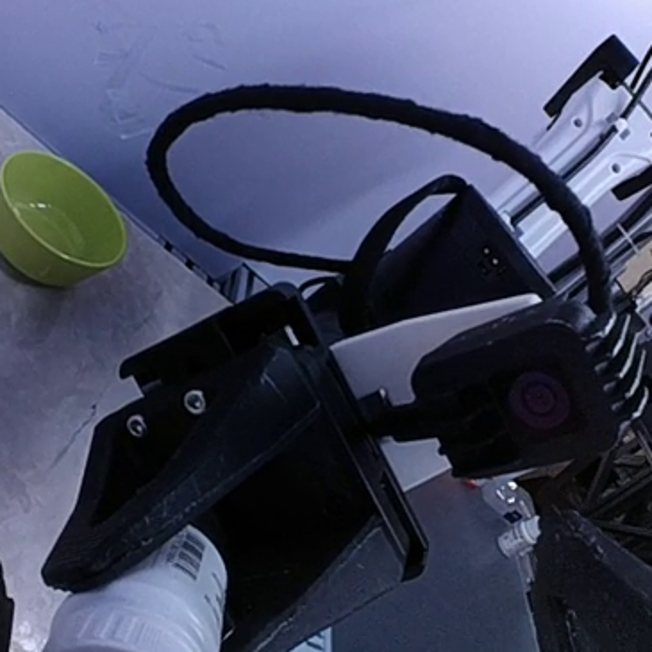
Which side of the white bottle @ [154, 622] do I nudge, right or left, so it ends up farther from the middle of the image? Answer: Right
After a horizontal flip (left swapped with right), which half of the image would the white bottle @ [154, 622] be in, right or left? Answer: Right
